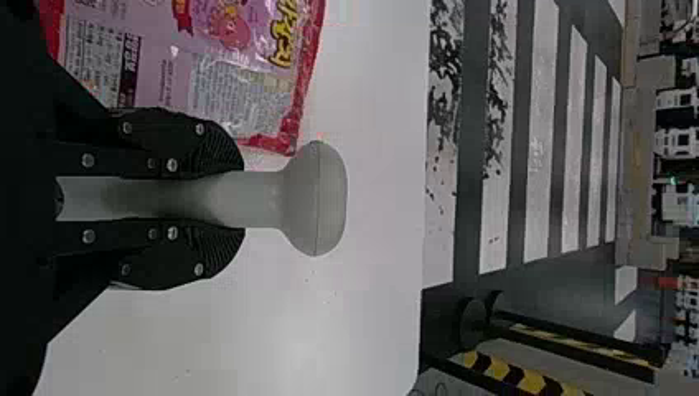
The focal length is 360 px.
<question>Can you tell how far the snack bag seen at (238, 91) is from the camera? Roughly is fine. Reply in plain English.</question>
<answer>Along the camera's viewing axis, the snack bag seen at (238, 91) is 1 ft out.</answer>
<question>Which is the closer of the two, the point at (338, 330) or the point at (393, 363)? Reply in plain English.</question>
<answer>In the depth comparison of the point at (338, 330) and the point at (393, 363), the closer one is the point at (338, 330).</answer>
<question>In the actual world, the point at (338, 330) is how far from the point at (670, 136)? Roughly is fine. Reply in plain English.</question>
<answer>From the point at (338, 330) to the point at (670, 136) it is 29 ft.</answer>
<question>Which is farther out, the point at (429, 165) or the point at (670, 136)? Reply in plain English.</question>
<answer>When the point at (429, 165) and the point at (670, 136) are compared by camera distance, the farther is the point at (670, 136).</answer>
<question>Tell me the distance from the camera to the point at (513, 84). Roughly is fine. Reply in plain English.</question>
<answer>The camera's distance to the point at (513, 84) comes out to 8 ft.</answer>
